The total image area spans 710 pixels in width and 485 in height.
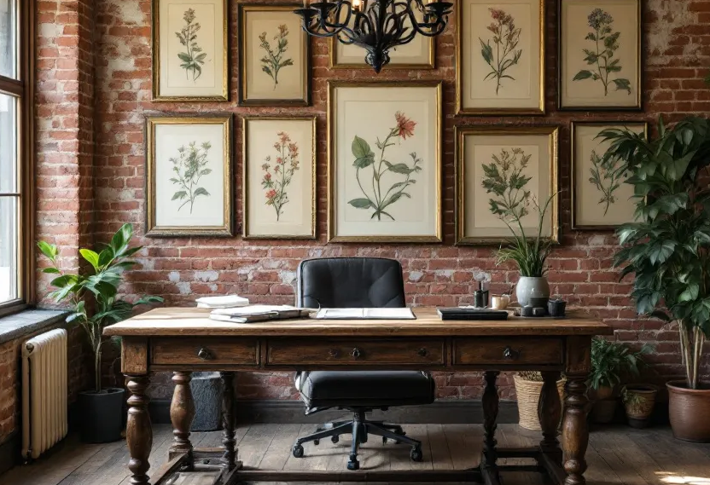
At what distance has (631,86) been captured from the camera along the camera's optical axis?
216 inches

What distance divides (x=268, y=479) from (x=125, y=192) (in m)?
2.34

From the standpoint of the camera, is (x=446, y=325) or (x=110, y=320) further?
(x=110, y=320)

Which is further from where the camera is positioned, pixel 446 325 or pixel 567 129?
pixel 567 129

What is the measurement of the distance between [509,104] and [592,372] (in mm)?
1783

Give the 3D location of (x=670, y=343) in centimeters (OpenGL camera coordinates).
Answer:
(206, -66, -561)

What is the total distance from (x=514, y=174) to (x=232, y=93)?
1.92m

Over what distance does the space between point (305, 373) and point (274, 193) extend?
61.2 inches

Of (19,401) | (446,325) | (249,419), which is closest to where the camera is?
(446,325)

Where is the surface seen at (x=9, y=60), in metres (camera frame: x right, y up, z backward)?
(-2.08, 1.10, -5.11)

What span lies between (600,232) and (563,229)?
0.78ft

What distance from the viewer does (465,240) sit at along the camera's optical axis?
554 cm

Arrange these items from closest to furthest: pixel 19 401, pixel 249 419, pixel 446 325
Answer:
pixel 446 325 → pixel 19 401 → pixel 249 419

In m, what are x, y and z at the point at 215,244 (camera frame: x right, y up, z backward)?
(-0.92, -0.01, -5.62)

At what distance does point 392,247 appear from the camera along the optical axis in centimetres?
561

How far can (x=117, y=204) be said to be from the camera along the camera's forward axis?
566 cm

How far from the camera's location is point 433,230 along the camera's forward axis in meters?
5.56

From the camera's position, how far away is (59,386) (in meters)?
5.04

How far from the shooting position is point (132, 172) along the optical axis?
5.64 meters

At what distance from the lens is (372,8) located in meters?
3.19

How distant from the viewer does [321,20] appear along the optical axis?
10.5ft

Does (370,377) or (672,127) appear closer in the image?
(370,377)

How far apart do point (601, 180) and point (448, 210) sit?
1008 millimetres
